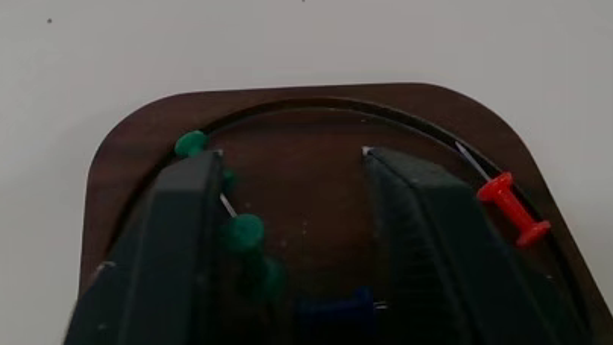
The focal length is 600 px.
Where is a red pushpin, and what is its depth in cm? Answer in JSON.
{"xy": [498, 190], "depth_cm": 12.6}
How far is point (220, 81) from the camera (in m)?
0.161
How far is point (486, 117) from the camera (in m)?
0.141
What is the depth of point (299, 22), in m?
0.177
